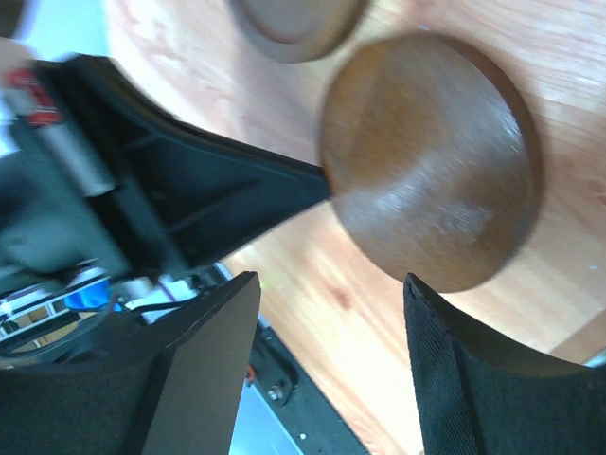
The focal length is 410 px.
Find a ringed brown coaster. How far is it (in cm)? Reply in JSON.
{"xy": [432, 158], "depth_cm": 15.9}
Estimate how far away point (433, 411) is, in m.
0.10
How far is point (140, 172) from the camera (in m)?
0.17
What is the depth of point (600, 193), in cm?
12.9
